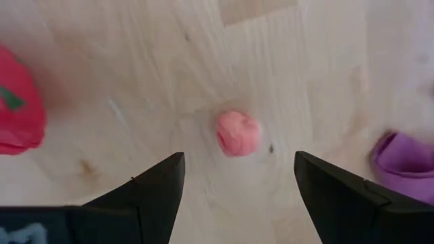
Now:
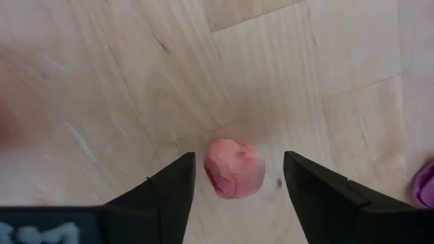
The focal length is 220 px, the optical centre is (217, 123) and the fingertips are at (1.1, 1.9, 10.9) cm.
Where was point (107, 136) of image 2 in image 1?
[138, 108]
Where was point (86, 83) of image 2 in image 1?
[124, 65]
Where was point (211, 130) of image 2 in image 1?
[221, 104]
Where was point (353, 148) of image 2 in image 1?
[329, 123]
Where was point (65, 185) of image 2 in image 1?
[102, 148]
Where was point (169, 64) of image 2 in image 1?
[189, 51]
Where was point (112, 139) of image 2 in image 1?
[142, 111]
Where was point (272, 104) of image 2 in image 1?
[268, 84]
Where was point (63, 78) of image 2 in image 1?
[106, 61]
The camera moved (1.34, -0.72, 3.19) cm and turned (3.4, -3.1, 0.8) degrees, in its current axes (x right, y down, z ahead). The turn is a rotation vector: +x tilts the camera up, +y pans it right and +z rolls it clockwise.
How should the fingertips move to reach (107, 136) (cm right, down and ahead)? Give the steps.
Match in image 1: (138, 108)
Lens distortion: small
Corrected for the turn = (138, 108) rotated by (-3.4, 3.1, -0.8) degrees = (151, 122)
Parallax in x = 151 - 107 = 44 px
Pixels from centre = 151 - 217 = -66 px
Depth = (focal length * move right - pixels from centre * move ahead) / parallax = (220 * 1.34 - (-66) * 3.19) / 44 = (294.8 - (-210.54)) / 44 = 505.34 / 44 = 11.5 cm
Right of the camera = (x - centre x) * depth / focal length = (107 - 217) * 11.5 / 220 = -5.8 cm
Down from the camera = (y - centre y) * depth / focal length = (136 - 123) * 11.5 / 220 = 0.7 cm
From the fingertips = (right, down, depth) - fingertips = (-5.8, 0.7, 11.5) - (1.1, 1.9, 10.9) = (-6.9, -1.2, 0.6) cm
Between the fingers? no
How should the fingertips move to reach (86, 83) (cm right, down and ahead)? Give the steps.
Match in image 1: (124, 65)
Lens distortion: small
Corrected for the turn = (124, 65) rotated by (-3.4, 3.1, -0.8) degrees = (138, 81)
Parallax in x = 138 - 86 = 52 px
Pixels from centre = 138 - 217 = -79 px
Depth = (focal length * move right - pixels from centre * move ahead) / parallax = (220 * 1.34 - (-79) * 3.19) / 52 = (294.8 - (-252.01)) / 52 = 546.81 / 52 = 10.5 cm
Right of the camera = (x - centre x) * depth / focal length = (86 - 217) * 10.5 / 220 = -6.3 cm
Down from the camera = (y - centre y) * depth / focal length = (83 - 123) * 10.5 / 220 = -1.9 cm
From the fingertips = (right, down, depth) - fingertips = (-6.3, -1.9, 10.5) - (1.1, 1.9, 10.9) = (-7.4, -3.8, -0.4) cm
Between the fingers? no
